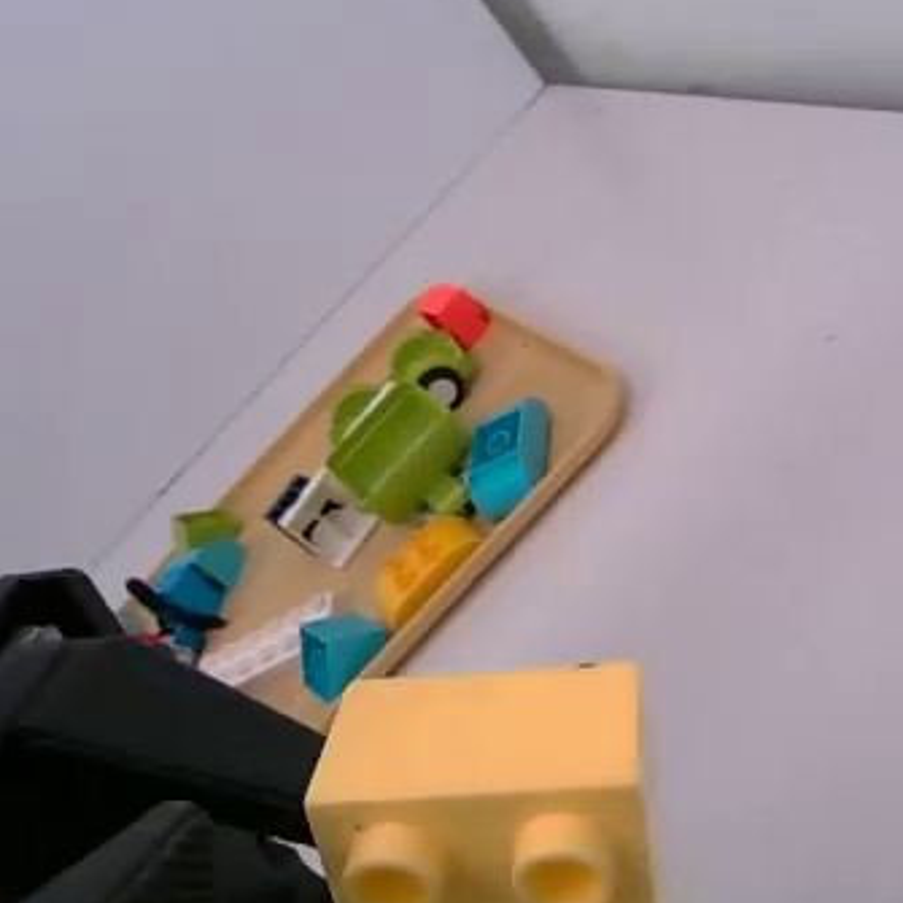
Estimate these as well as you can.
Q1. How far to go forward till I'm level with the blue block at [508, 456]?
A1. 14.9 inches

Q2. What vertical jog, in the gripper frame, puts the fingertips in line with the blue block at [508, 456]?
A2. 5.5 inches down

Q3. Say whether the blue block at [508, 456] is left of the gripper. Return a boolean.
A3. true

